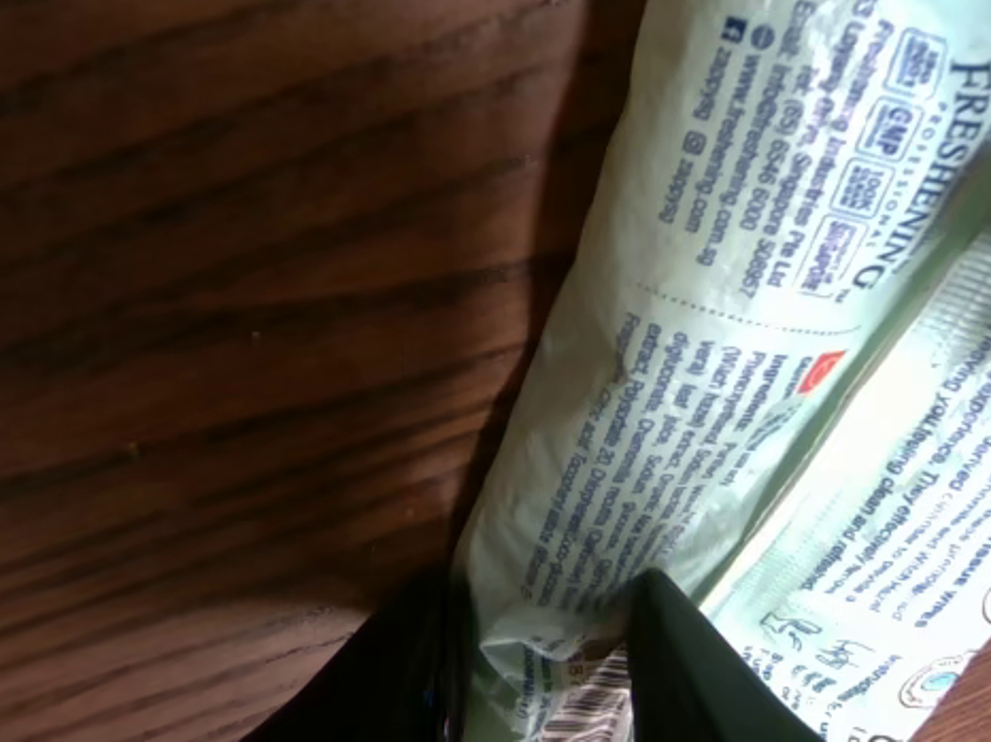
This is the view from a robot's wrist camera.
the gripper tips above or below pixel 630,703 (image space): above
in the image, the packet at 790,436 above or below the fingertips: above
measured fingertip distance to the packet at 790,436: 1.6 inches
